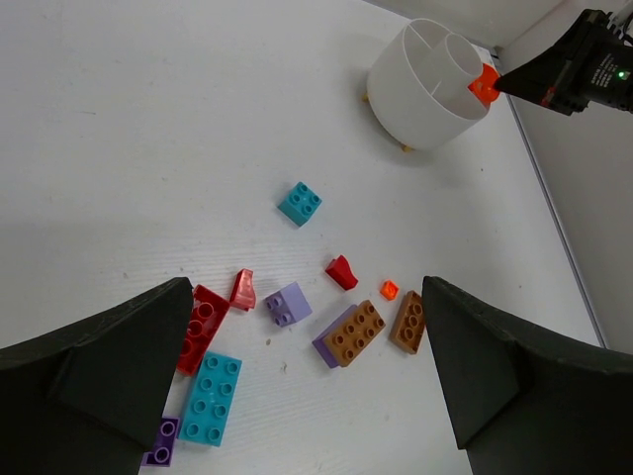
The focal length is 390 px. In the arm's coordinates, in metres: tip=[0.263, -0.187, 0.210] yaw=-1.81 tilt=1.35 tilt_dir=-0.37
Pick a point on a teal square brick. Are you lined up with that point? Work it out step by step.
Teal square brick: at (299, 205)
Spot straight below the gripper: (194, 352)
Gap right in the image ≈ 0.084 m
Gap up in the image ≈ 0.148 m
Image right, in the arm's axes = (cos(yaw), sin(yaw)) = (cos(-1.81), sin(-1.81)) = (-0.237, -0.972)
Image up, in the arm's axes = (-sin(yaw), cos(yaw)) = (0.972, -0.237)
Move = gap right * image right + gap up * image up = 0.084 * (-0.237, -0.972) + 0.148 * (0.972, -0.237) = (0.124, -0.117) m
Goal = tip + move = (0.263, -0.187) + (0.124, -0.117) = (0.387, -0.304) m
Distance to move = sqrt(0.124^2 + (-0.117)^2) = 0.170 m
Lined up (within 0.02 m)? 0.170 >= 0.02, so no
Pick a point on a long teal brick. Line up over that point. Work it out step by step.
Long teal brick: at (210, 397)
Spot straight below the gripper: (194, 352)
Gap right in the image ≈ 0.016 m
Gap up in the image ≈ -0.032 m
Image right, in the arm's axes = (cos(yaw), sin(yaw)) = (cos(-1.81), sin(-1.81)) = (-0.237, -0.972)
Image up, in the arm's axes = (-sin(yaw), cos(yaw)) = (0.972, -0.237)
Move = gap right * image right + gap up * image up = 0.016 * (-0.237, -0.972) + (-0.032) * (0.972, -0.237) = (-0.035, -0.008) m
Goal = tip + move = (0.263, -0.187) + (-0.035, -0.008) = (0.228, -0.195) m
Distance to move = sqrt((-0.035)^2 + (-0.008)^2) = 0.036 m
Lined up to begin with (within 0.02 m)? 0.036 >= 0.02, so no
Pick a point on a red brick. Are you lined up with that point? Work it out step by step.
Red brick: at (203, 328)
Spot straight below the gripper: (194, 352)
Gap right in the image ≈ 0.005 m
Gap up in the image ≈ 0.019 m
Image right, in the arm's axes = (cos(yaw), sin(yaw)) = (cos(-1.81), sin(-1.81)) = (-0.237, -0.972)
Image up, in the arm's axes = (-sin(yaw), cos(yaw)) = (0.972, -0.237)
Move = gap right * image right + gap up * image up = 0.005 * (-0.237, -0.972) + 0.019 * (0.972, -0.237) = (0.017, -0.009) m
Goal = tip + move = (0.263, -0.187) + (0.017, -0.009) = (0.280, -0.196) m
Distance to move = sqrt(0.017^2 + (-0.009)^2) = 0.019 m
Lined up (within 0.02 m)? 0.019 < 0.02, so yes
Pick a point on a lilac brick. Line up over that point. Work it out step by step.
Lilac brick: at (288, 304)
Spot straight below the gripper: (194, 352)
Gap right in the image ≈ 0.072 m
Gap up in the image ≈ 0.043 m
Image right, in the arm's axes = (cos(yaw), sin(yaw)) = (cos(-1.81), sin(-1.81)) = (-0.237, -0.972)
Image up, in the arm's axes = (-sin(yaw), cos(yaw)) = (0.972, -0.237)
Move = gap right * image right + gap up * image up = 0.072 * (-0.237, -0.972) + 0.043 * (0.972, -0.237) = (0.025, -0.080) m
Goal = tip + move = (0.263, -0.187) + (0.025, -0.080) = (0.288, -0.267) m
Distance to move = sqrt(0.025^2 + (-0.080)^2) = 0.084 m
Lined up to begin with (within 0.02 m)? 0.084 >= 0.02, so no
